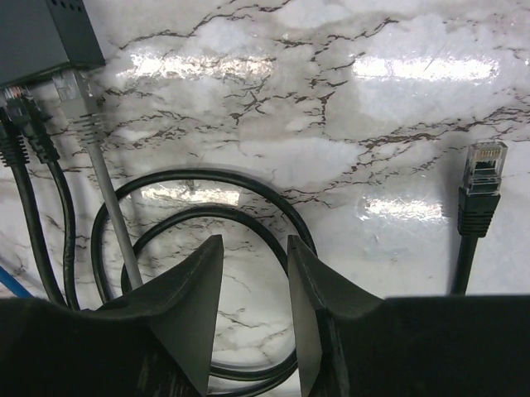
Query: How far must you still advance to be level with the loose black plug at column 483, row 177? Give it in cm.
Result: 1.0 cm
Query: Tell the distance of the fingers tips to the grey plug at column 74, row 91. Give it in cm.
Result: 10.5 cm
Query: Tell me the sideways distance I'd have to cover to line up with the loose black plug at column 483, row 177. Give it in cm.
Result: Right 9.4 cm
